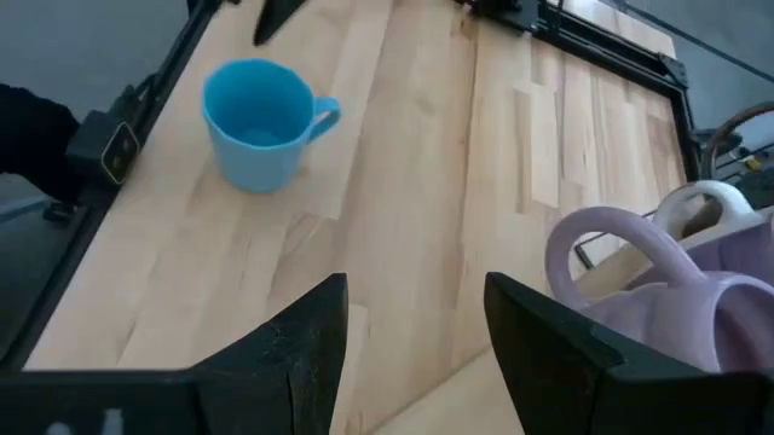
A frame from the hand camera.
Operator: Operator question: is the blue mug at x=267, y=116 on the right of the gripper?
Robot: Nope
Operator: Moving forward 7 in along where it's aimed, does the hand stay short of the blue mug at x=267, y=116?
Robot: Yep
